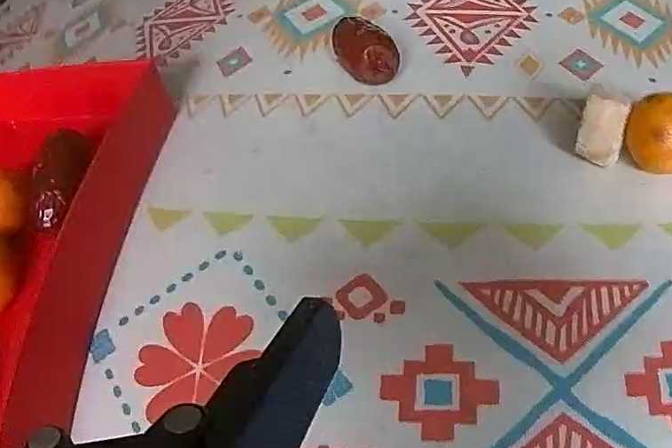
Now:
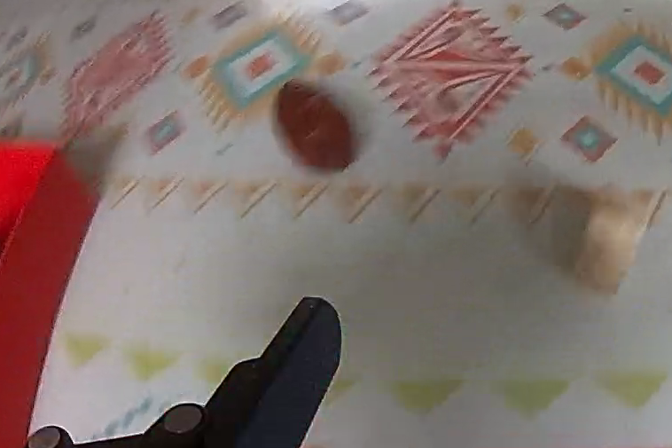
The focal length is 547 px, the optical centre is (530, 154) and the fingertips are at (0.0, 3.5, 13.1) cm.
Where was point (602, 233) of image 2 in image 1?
[591, 128]
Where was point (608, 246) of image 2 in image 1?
[596, 136]
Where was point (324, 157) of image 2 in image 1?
[372, 74]
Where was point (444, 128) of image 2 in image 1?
[467, 55]
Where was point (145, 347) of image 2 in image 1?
[222, 213]
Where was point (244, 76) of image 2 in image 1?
[300, 20]
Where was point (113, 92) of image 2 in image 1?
[184, 34]
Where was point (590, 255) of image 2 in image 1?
[581, 142]
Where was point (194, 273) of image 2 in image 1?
[265, 158]
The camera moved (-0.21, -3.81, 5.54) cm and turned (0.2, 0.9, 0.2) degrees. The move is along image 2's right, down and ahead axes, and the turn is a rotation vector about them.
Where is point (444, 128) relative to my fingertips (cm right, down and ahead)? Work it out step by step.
In image 1: (467, 55)
Lens distortion: small
Without the rotation = (467, 55) rotated by (-0.2, -0.9, -0.2) degrees = (458, 57)
Shift in y = 57 − 128 = -71 px
Pixels from centre = 57 − 154 = -97 px
Depth = (focal length × move down − pixels from centre × move ahead) / shift = (547 × (-3.81) − (-97) × 5.54) / (-71) = (-2084.07 − (-537.38)) / (-71) = -1546.69 / (-71) = 21.8 cm
Right of the camera = (x − centre x) × depth / focal length = (444 − 530) × 21.8 / 547 = -3.4 cm
Down from the camera = (y − centre y) × depth / focal length = (128 − 154) × 21.8 / 547 = -1.0 cm
From the fingertips = (right, down, depth) − fingertips = (-3.4, -1.0, 21.8) − (0.0, 3.5, 13.1) = (-3.4, -4.5, 8.7) cm
Between the fingers? no
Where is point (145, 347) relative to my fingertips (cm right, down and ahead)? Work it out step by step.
In image 1: (222, 213)
Lens distortion: too large to triangulate
Depth ≈ 13.6 cm
Right of the camera ≈ -12.4 cm
Down from the camera ≈ 6.2 cm
From the fingertips = (right, down, depth) − fingertips = (-12.4, 6.2, 13.6) − (0.0, 3.5, 13.1) = (-12.4, 2.7, 0.5) cm
Between the fingers? no
